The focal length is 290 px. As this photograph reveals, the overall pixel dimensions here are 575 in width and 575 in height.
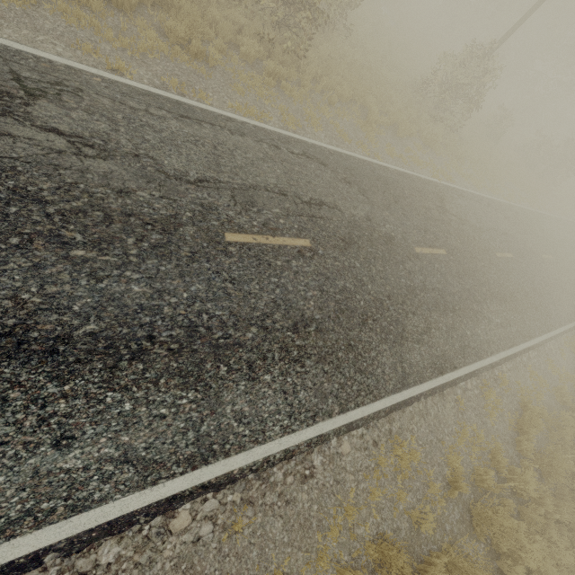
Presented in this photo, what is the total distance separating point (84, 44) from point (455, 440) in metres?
11.6

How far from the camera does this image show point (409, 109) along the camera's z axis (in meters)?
13.4

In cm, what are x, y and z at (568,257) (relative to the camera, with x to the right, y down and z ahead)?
(1767, -189, 1809)

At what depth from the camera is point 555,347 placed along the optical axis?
39.1 ft

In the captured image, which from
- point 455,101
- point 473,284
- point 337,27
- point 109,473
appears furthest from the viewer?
point 455,101

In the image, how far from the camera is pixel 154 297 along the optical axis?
4.27 m

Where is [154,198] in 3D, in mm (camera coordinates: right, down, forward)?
(-2276, -1535, 4938)

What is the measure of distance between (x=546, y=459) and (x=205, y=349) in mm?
9300

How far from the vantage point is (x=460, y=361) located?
7.77m

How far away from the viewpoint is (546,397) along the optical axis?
9.81 m

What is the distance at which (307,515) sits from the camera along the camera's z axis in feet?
14.4

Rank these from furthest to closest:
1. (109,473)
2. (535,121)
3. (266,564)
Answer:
1. (535,121)
2. (266,564)
3. (109,473)

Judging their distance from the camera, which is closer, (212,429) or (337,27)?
(212,429)

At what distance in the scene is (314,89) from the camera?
10266 millimetres

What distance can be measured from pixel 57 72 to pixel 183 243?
3829mm

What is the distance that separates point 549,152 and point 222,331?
31.6 m

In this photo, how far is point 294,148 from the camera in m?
7.80

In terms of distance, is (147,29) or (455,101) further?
(455,101)

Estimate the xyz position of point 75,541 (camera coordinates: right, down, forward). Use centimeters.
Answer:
(-223, 267, 302)

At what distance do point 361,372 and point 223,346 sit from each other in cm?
293

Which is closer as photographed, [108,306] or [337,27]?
[108,306]

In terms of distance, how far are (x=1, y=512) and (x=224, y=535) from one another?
7.96 ft

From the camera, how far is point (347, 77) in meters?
12.1
